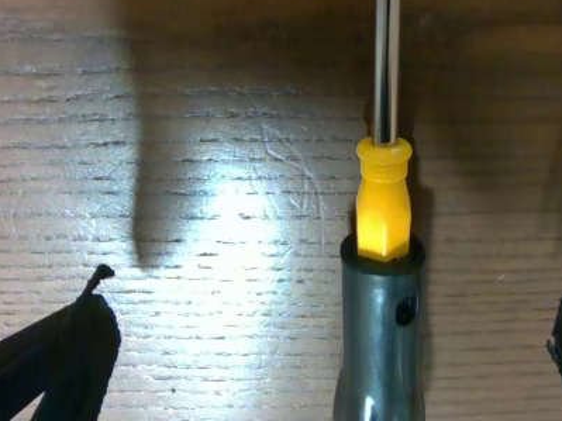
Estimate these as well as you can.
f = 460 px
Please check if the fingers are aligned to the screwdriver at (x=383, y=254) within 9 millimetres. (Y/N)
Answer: N
